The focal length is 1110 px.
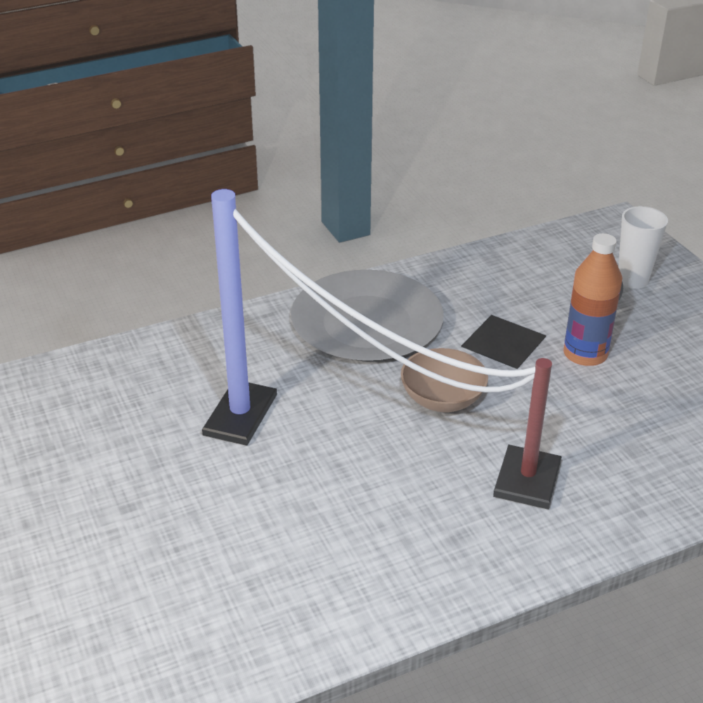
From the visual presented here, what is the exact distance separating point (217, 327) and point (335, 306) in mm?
180

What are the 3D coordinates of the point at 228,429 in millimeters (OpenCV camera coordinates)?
(-160, 102, 1437)

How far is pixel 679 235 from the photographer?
336.2 centimetres

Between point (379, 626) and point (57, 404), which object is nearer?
point (379, 626)

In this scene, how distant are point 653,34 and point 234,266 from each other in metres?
3.23

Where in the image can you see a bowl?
[440,391]

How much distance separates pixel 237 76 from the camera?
326.3cm

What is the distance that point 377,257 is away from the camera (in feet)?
10.70

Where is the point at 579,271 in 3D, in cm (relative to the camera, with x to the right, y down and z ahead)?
(30.9, -10.9, 150.2)

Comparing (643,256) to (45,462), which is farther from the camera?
(643,256)

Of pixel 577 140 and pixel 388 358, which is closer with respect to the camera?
pixel 388 358

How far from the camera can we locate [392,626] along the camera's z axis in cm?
121.1

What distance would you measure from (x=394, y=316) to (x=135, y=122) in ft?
6.03

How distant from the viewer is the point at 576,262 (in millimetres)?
1771

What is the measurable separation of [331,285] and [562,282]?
0.36 metres

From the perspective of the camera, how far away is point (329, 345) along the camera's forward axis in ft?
5.19

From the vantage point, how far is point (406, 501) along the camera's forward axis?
135.9 cm

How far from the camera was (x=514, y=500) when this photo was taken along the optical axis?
53.36 inches

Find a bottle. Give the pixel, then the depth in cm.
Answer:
[593, 304], 150.1 cm
